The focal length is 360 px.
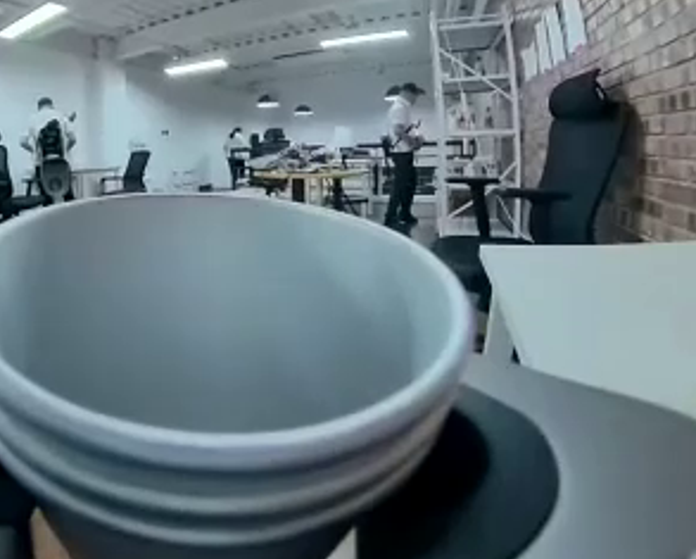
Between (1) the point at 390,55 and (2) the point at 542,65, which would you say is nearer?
(2) the point at 542,65

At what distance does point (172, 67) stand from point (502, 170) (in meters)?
4.279

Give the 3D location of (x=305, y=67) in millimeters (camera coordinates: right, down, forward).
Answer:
(-436, -2827, 4335)

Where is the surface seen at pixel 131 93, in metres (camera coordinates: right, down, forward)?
(-2.929, -2.491, 3.873)

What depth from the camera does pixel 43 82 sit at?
9.550ft

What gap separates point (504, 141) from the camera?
3.079 metres

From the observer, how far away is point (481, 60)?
10.567 ft

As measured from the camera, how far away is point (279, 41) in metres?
3.879

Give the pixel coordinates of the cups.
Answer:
(210, 357)

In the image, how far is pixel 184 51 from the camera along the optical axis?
3839 mm

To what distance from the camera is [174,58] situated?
4009 mm

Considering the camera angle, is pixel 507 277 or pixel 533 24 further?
pixel 533 24

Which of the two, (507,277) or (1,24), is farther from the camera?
(1,24)

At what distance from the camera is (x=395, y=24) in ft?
13.624

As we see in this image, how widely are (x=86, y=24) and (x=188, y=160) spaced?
2.481m

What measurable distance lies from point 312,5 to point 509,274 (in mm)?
4044

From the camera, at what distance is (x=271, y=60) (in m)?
4.195

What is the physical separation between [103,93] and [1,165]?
2.108 metres
